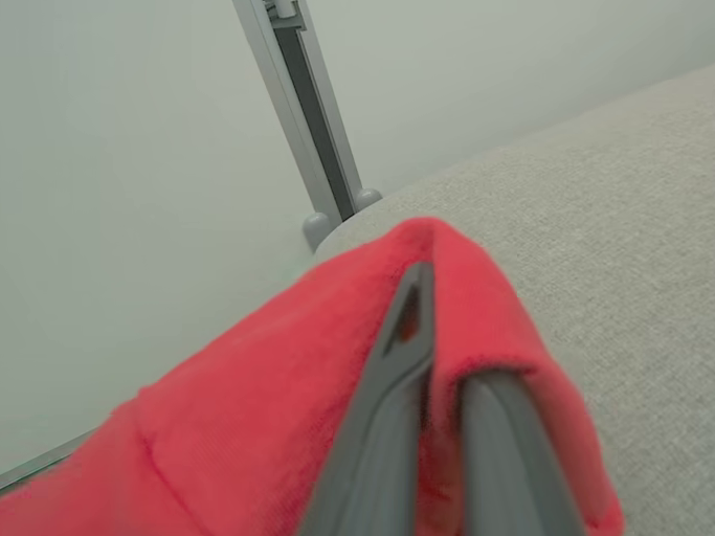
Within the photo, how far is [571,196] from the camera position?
12.57 inches

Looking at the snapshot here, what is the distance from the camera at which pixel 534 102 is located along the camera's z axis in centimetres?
78.0

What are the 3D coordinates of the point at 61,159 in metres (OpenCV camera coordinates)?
(-0.319, -0.119, 0.608)

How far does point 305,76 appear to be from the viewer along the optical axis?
658 millimetres

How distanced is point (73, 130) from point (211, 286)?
0.25 meters

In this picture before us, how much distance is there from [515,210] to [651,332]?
132mm

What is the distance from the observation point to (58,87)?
577 mm

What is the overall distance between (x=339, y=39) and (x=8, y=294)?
1.615 feet

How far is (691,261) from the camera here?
23.8 centimetres

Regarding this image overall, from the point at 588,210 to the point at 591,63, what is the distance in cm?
61.7

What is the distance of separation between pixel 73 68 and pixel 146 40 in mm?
77

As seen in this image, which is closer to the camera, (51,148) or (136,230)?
(51,148)

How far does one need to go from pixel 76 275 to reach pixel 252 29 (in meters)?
0.36

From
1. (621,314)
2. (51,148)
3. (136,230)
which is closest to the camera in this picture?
(621,314)

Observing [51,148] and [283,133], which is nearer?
[51,148]

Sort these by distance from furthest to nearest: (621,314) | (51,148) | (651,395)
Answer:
(51,148) > (621,314) > (651,395)

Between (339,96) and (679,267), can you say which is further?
(339,96)

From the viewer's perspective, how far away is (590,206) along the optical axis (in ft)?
0.99

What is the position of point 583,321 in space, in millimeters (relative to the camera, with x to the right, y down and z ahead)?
(107, 26, 230)

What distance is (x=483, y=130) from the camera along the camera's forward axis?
77.8 centimetres

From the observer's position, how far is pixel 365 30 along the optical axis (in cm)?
65.3

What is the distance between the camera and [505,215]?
0.33 metres

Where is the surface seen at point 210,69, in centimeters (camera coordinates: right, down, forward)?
(-16.7, -22.9, 61.5)
